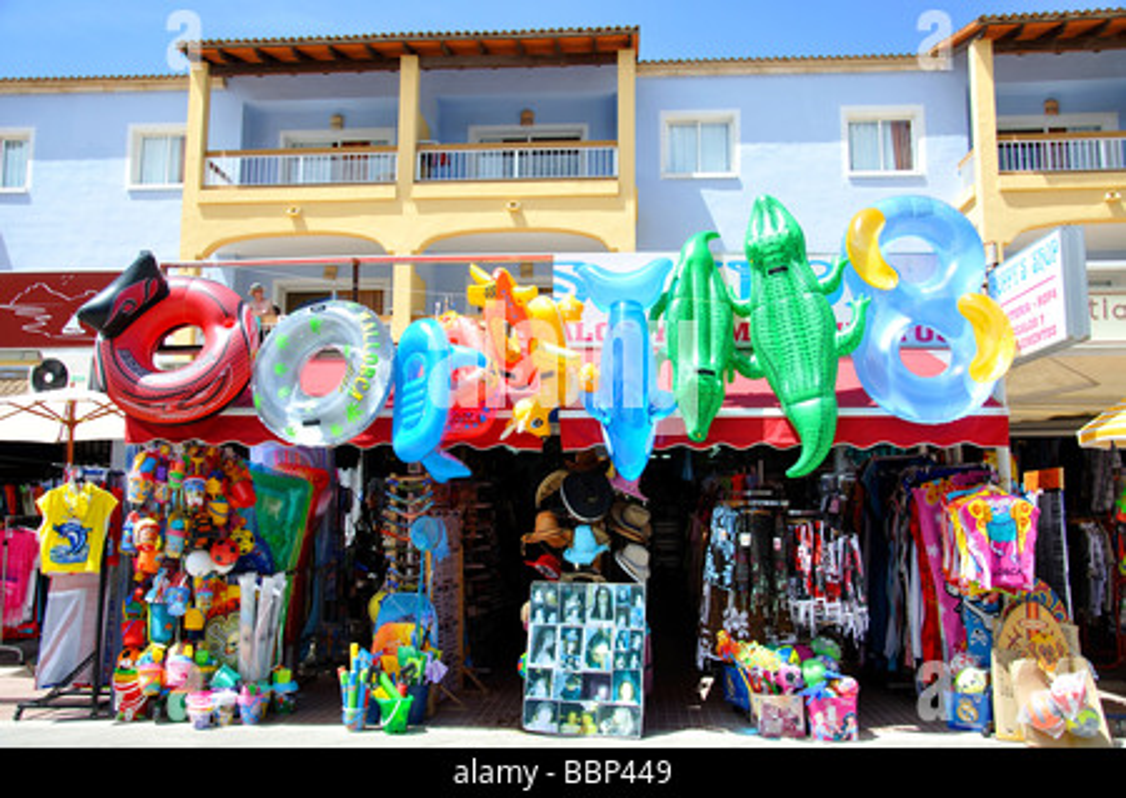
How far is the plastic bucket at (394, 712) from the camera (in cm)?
597.7
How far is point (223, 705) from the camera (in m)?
6.15
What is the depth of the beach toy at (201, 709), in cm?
609.4
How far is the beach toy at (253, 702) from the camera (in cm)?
624.2
